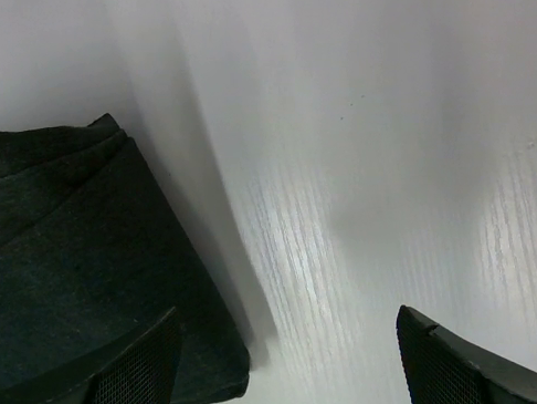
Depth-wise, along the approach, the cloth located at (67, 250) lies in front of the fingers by 5.1 centimetres.
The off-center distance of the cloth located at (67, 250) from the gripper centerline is 10.2 centimetres left.
